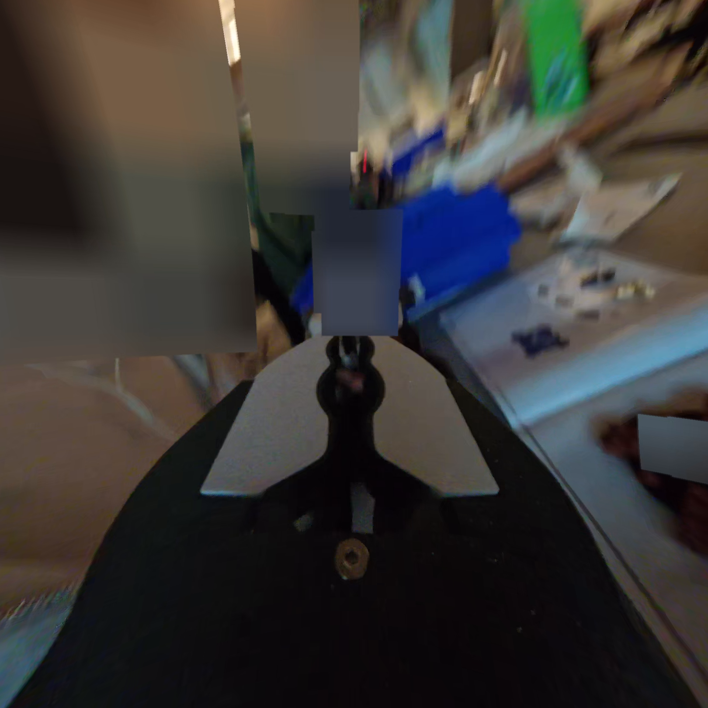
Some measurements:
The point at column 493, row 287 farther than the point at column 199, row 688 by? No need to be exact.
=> 33 cm
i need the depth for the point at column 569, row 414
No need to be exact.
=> 21 cm
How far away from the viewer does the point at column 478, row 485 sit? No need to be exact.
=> 6 cm
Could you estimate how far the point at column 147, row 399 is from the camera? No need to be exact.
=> 20 cm
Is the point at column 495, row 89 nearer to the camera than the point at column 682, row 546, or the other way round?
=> The point at column 682, row 546
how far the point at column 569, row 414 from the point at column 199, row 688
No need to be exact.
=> 24 cm
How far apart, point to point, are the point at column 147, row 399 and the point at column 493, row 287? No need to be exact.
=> 38 cm
